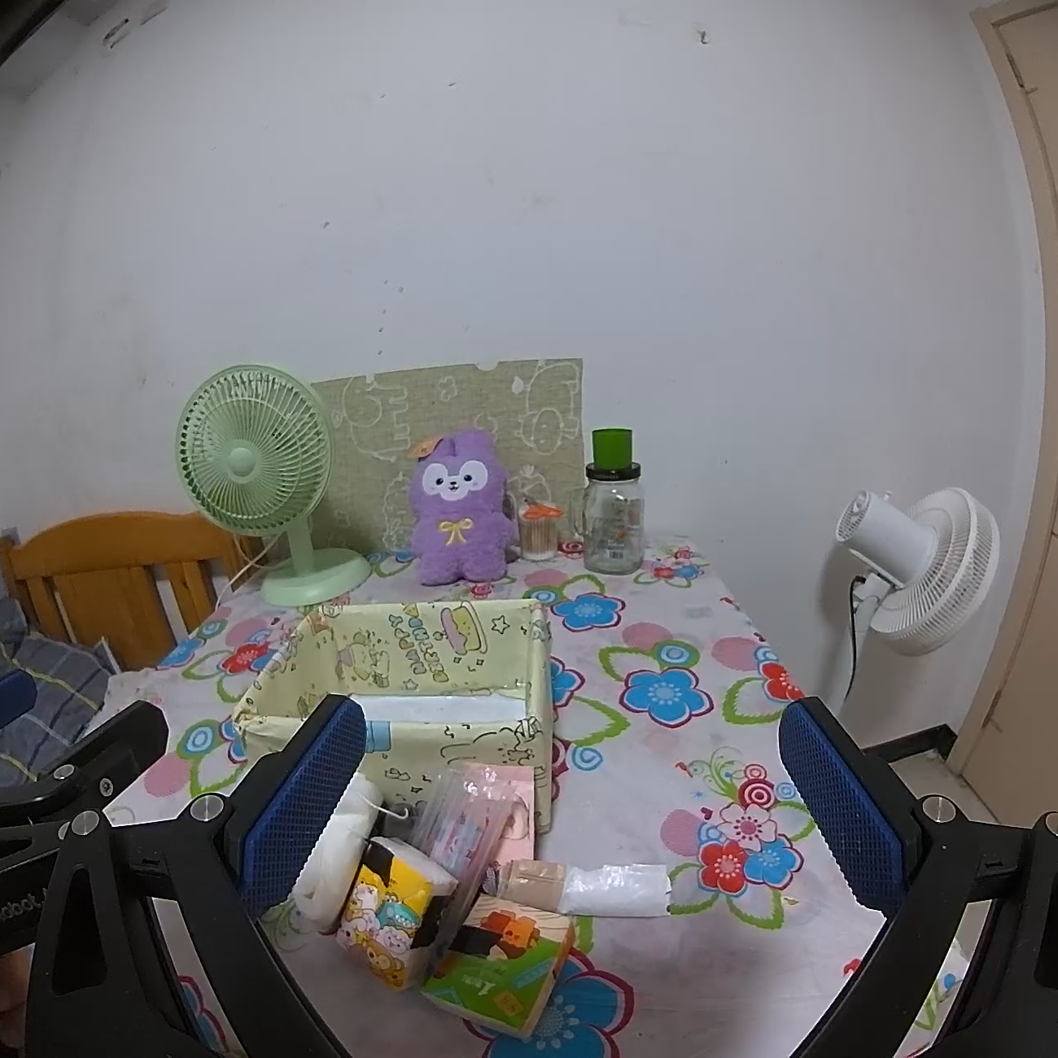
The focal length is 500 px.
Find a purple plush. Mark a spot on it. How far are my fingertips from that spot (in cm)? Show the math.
Where the fingertips would meet: pixel (574, 696), depth ≈ 12.9 cm
Purple plush: pixel (463, 534), depth ≈ 64.7 cm
Forward = object depth − fingertip depth = 64.7 − 12.9 = 51.8 cm
Right of the fingertips ≈ -14.1 cm
Down from the fingertips ≈ -6.8 cm
Straight-line distance = √(forward² + right² + down²) = √(51.8² + (-14.1)² + (-6.8)²) = 54.1 cm
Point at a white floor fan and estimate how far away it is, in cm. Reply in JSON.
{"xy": [933, 556], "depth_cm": 63.0}
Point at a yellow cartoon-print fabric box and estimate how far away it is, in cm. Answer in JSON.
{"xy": [491, 644], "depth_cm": 40.0}
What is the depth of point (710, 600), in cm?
59.1
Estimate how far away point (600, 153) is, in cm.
57.9
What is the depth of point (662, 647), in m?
0.502
